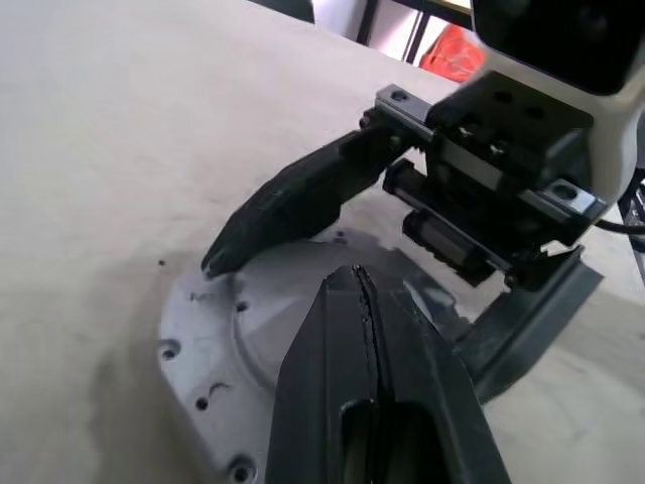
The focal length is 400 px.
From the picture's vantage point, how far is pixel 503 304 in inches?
4.24

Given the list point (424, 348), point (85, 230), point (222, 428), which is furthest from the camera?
point (85, 230)

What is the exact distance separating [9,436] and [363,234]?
0.408 ft

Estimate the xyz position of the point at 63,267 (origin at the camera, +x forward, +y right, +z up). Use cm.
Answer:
(13.4, -8.8, -0.8)

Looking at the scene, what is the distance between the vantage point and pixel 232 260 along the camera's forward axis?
0.413 ft

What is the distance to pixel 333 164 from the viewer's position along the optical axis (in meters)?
0.136

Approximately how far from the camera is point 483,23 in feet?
0.323

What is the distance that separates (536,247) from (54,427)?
0.464 feet

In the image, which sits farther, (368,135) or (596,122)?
(368,135)

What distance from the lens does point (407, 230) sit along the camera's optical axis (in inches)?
5.82

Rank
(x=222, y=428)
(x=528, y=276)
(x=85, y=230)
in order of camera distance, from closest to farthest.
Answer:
(x=222, y=428)
(x=528, y=276)
(x=85, y=230)

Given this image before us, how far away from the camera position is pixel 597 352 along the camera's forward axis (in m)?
0.168

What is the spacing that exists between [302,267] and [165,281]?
0.165ft

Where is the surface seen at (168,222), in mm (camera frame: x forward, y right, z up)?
(163, -64, 9)

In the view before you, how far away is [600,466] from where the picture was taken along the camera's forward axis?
126 millimetres

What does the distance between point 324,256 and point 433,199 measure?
0.143 feet

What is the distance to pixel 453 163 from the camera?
120 mm

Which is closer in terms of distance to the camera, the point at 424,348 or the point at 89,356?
the point at 424,348

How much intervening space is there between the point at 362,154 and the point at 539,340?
0.263 feet

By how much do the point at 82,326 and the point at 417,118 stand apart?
122 millimetres

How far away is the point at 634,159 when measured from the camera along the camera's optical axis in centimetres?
11.5

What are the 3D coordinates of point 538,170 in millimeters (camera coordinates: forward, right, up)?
(100, 54, 18)

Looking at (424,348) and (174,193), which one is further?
(174,193)
